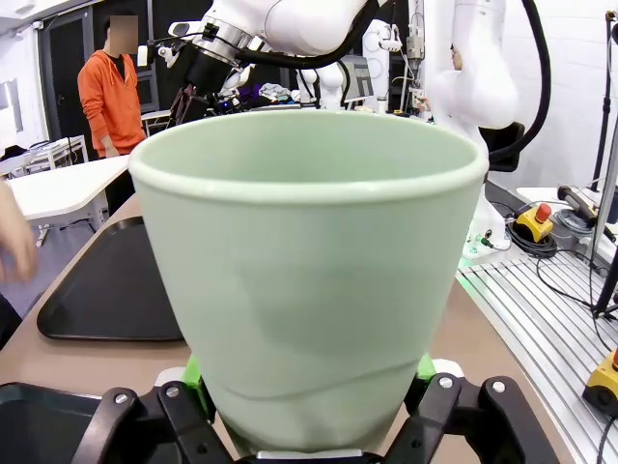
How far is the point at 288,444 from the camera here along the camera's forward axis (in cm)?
8.9

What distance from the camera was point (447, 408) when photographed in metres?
0.084

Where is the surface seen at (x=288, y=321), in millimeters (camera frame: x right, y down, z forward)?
(-4, 15, 63)

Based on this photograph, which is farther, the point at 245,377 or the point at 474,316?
the point at 474,316

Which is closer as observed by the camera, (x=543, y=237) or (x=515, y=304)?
(x=515, y=304)

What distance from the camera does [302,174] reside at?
12.3 centimetres

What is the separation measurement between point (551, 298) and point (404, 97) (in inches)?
162.63

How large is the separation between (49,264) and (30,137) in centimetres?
256.9

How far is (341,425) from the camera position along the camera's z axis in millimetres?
86

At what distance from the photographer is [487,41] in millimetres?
536

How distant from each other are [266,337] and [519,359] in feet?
1.840

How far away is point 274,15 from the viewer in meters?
0.417

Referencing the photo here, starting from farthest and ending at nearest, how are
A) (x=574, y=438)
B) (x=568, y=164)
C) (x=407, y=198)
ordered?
(x=568, y=164) > (x=574, y=438) > (x=407, y=198)

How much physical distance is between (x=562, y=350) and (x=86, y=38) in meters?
5.089

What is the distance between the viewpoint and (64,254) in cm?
229.6

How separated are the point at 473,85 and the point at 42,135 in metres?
4.880

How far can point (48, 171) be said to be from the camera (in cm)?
115.6

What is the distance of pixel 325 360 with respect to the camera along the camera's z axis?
0.227 feet

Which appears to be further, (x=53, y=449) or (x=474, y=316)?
(x=474, y=316)

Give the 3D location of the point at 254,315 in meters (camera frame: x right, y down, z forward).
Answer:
(-0.010, 0.014, 0.063)

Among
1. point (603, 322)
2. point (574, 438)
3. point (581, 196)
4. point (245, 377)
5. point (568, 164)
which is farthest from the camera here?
point (568, 164)

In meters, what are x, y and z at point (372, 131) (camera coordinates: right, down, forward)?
(0.021, -0.035, 0.113)

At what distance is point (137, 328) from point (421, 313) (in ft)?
1.205
